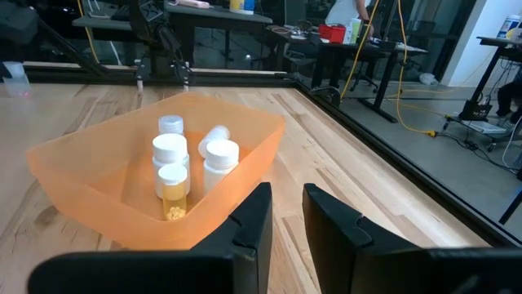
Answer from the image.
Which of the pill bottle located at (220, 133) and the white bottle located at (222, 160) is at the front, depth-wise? the white bottle
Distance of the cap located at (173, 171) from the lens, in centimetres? 25.0cm
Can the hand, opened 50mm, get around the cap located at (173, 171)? yes
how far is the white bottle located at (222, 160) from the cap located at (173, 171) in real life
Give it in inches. 2.0in
